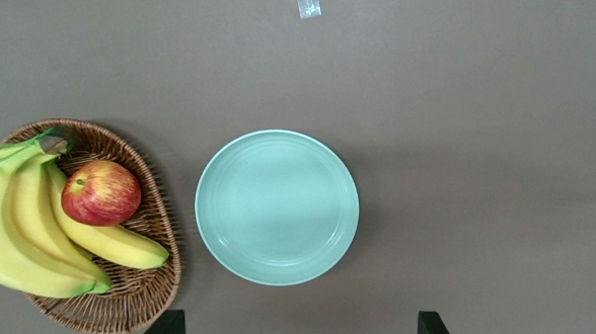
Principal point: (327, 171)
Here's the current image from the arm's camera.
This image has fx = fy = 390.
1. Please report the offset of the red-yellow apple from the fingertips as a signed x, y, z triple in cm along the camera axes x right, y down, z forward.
(-22.9, -3.9, 25.1)
